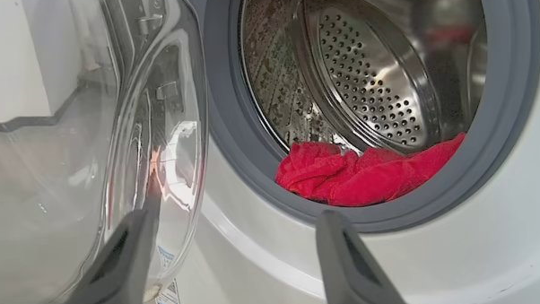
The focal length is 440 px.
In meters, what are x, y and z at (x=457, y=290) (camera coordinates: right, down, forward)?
(0.166, 0.124, 0.399)

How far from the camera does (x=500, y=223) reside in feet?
1.195

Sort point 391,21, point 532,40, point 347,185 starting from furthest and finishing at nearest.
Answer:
point 391,21
point 347,185
point 532,40

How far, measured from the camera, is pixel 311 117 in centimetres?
81.6

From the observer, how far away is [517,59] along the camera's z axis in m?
0.321

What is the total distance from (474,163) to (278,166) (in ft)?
0.769

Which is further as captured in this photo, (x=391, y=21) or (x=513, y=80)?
(x=391, y=21)

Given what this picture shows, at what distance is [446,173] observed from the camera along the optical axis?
37.5cm

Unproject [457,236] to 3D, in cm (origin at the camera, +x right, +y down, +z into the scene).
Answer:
(16.0, 7.3, 39.0)

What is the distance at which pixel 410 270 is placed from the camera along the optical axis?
1.398 ft

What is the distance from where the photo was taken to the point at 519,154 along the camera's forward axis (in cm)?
34.1

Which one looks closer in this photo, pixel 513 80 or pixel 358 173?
pixel 513 80

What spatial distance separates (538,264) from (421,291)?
0.364 ft

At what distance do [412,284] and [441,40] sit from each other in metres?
0.419

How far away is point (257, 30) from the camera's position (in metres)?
0.742

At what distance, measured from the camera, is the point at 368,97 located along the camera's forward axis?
0.819 m

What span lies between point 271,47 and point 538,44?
0.513 meters

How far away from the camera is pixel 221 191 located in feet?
1.825

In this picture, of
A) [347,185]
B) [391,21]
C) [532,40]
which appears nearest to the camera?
[532,40]

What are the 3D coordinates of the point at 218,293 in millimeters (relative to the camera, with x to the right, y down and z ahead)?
(-73, 202, 607)

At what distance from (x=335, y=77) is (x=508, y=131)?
0.532 m

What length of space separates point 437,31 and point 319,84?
226 millimetres
